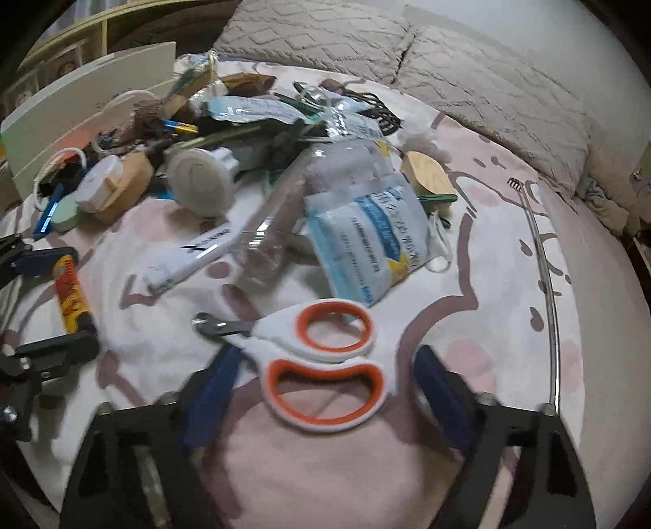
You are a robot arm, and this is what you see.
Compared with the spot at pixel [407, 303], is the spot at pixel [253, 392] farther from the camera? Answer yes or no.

No.

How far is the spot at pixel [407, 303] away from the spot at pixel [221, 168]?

About 12.2cm, straight-line.

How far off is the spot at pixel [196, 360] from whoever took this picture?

Around 8.9cm.

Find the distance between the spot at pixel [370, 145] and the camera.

Its depth is about 14.6cm.

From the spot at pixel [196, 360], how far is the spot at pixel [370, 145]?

I get 15.7cm.

